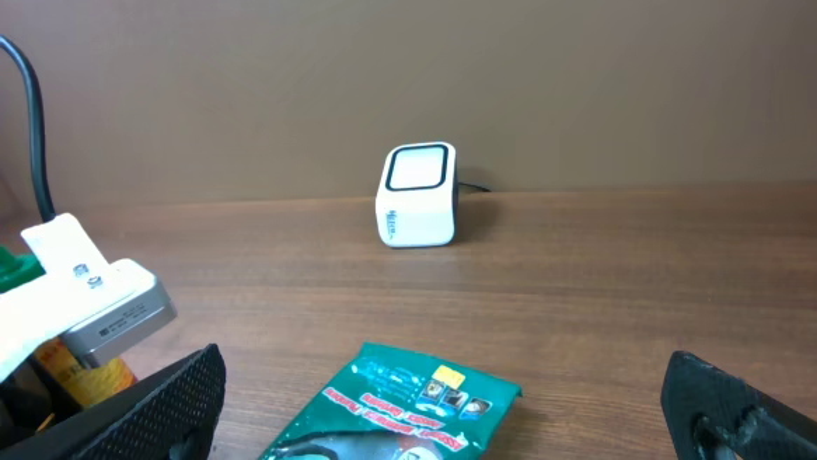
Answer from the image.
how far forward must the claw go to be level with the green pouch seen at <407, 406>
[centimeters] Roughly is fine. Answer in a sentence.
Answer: Depth-wise, along the approach, the green pouch seen at <407, 406> lies in front of the fingers by 15 cm.
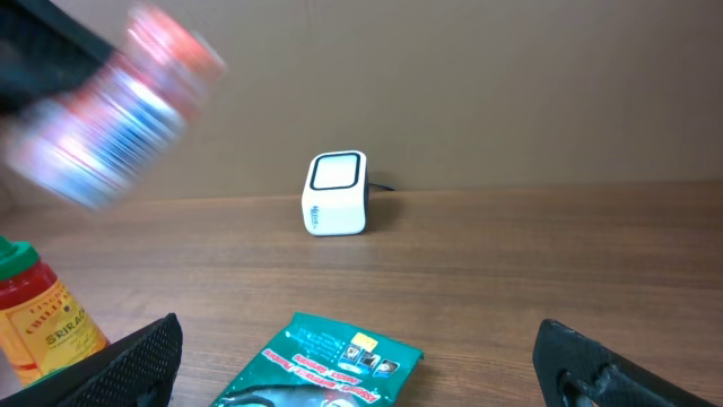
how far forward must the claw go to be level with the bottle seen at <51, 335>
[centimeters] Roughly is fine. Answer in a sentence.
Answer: Depth-wise, along the approach, the bottle seen at <51, 335> lies in front of the fingers by 13 cm.
